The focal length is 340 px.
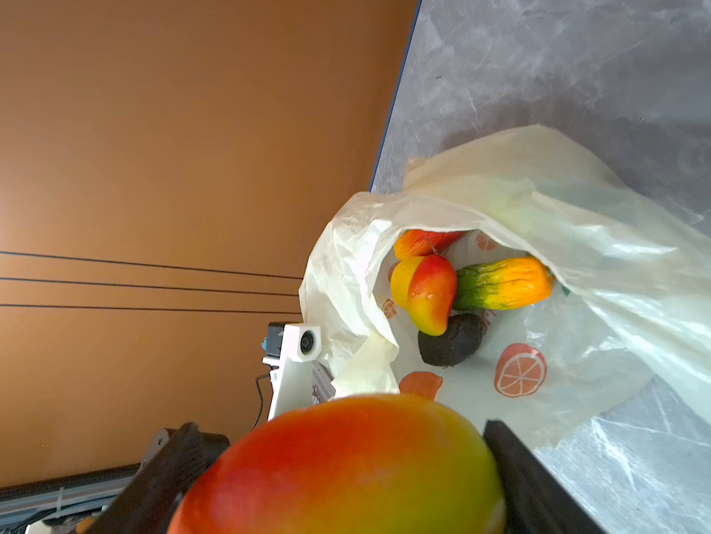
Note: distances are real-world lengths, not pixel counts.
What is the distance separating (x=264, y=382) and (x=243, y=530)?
2.311ft

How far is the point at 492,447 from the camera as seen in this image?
3.47 inches

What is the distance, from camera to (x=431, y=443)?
76 millimetres

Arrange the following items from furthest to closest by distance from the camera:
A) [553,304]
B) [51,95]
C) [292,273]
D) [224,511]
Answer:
[292,273], [51,95], [553,304], [224,511]

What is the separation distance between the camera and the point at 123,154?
0.469 meters

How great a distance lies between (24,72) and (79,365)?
40.0 cm

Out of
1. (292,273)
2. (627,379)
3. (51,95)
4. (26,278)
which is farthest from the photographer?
(292,273)

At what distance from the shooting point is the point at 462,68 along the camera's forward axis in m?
0.457

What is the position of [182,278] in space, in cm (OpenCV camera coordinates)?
(-29.4, 1.8, 57.1)

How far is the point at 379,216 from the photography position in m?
0.275

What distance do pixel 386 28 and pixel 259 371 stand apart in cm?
67.2

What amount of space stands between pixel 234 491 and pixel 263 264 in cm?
58.4

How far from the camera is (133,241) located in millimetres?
514

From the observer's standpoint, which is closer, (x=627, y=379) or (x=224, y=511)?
(x=224, y=511)

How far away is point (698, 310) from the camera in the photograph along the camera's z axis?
0.520ft

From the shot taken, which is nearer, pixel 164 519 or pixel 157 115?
pixel 164 519

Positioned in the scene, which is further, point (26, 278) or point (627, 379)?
point (26, 278)

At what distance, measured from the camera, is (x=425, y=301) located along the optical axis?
368 millimetres

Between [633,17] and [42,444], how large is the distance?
93.5 cm

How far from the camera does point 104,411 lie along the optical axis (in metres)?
0.583

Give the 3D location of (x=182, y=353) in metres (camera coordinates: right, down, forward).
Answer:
(-0.315, 0.147, 0.617)

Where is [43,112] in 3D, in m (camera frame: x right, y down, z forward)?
(-0.399, -0.184, 0.413)

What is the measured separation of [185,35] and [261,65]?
10.9cm
